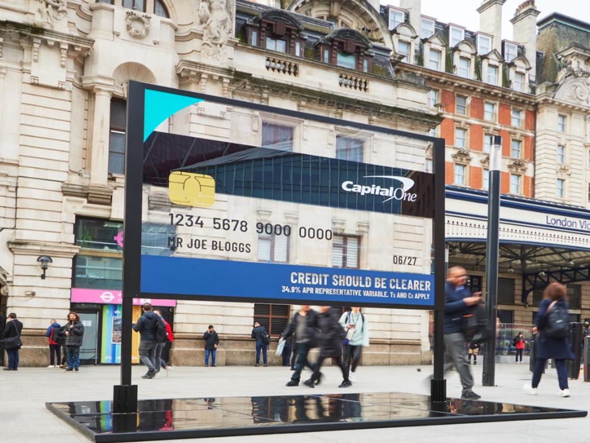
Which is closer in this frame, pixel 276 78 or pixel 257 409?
pixel 257 409

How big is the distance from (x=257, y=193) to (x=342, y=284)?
1.69 meters

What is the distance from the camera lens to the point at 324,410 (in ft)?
29.5

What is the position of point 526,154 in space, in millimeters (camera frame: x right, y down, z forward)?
(14576, -4185, 48157)

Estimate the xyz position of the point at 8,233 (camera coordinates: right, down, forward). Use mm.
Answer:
(-8642, 366, 23423)

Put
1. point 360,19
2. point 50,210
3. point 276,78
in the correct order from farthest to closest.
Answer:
1. point 360,19
2. point 276,78
3. point 50,210

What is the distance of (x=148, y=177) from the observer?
8.65 metres

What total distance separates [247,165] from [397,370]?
16.3 meters

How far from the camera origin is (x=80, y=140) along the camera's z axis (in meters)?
25.5

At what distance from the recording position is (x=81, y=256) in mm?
24888

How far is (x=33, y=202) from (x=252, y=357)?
9062 millimetres

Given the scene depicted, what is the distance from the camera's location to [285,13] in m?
30.9

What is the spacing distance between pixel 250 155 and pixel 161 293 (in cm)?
198

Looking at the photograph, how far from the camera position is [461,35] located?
1973 inches

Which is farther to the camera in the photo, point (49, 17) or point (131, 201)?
point (49, 17)

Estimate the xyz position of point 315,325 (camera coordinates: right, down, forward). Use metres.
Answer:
(0.37, 1.85, 13.70)

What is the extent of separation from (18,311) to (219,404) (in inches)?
613

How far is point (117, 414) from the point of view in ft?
26.9

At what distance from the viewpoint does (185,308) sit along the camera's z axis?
2589cm

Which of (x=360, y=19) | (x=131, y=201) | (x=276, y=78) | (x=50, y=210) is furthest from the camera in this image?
(x=360, y=19)

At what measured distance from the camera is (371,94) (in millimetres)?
31390

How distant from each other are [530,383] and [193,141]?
410 inches

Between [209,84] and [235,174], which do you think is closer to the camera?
[235,174]
